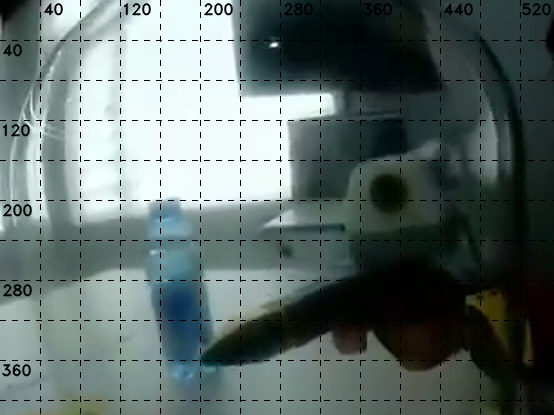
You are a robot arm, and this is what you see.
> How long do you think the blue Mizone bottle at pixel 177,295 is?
Approximately 211 millimeters.
